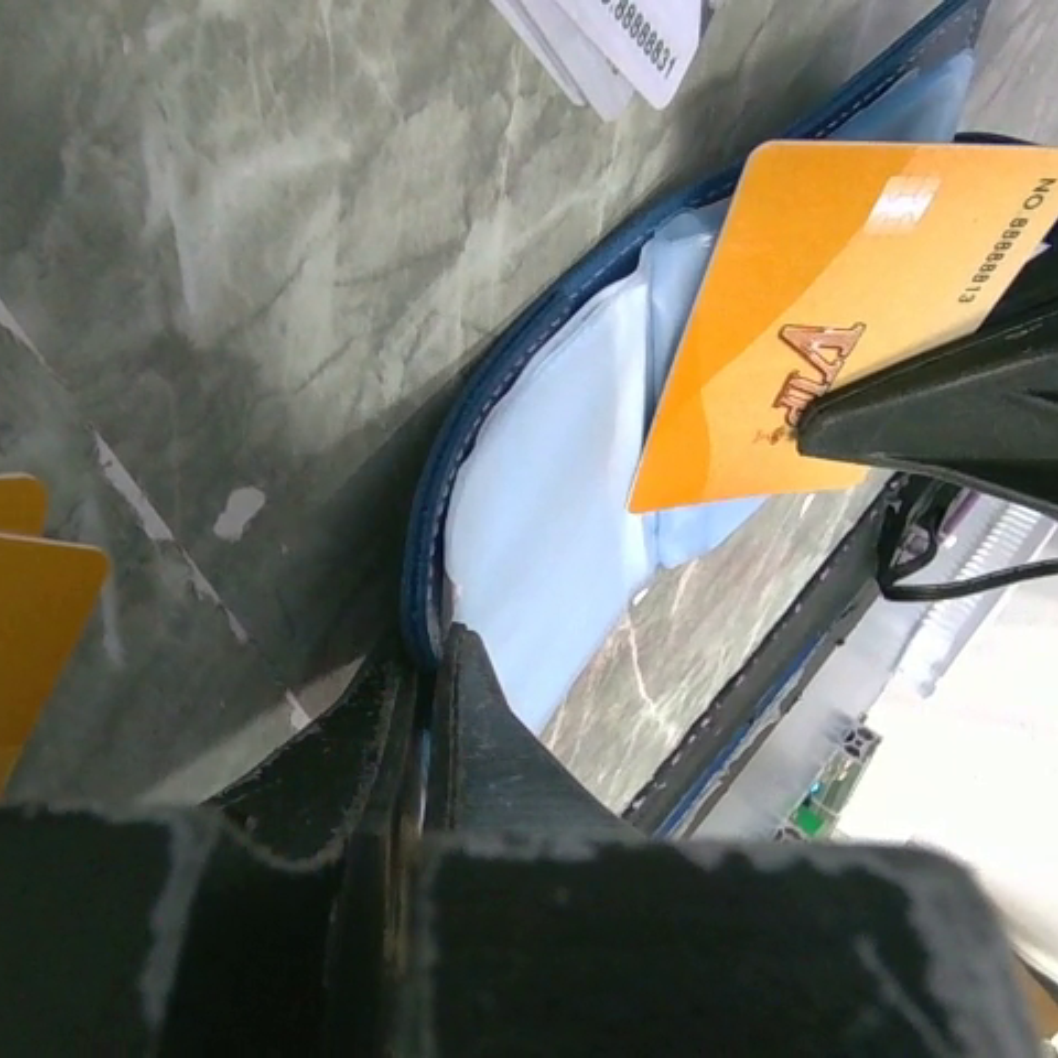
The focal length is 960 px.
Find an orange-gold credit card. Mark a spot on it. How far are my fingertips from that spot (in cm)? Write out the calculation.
Where the fingertips would meet: pixel (438, 647), depth ≈ 14.9 cm
Orange-gold credit card: pixel (880, 232), depth ≈ 14.5 cm
Forward = object depth − fingertip depth = 14.5 − 14.9 = -0.4 cm
Right of the fingertips ≈ 6.8 cm
Down from the fingertips ≈ -6.4 cm
Straight-line distance = √(forward² + right² + down²) = √((-0.4)² + 6.8² + (-6.4)²) = 9.3 cm
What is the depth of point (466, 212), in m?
0.117
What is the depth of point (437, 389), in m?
0.131
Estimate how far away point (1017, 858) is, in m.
1.943
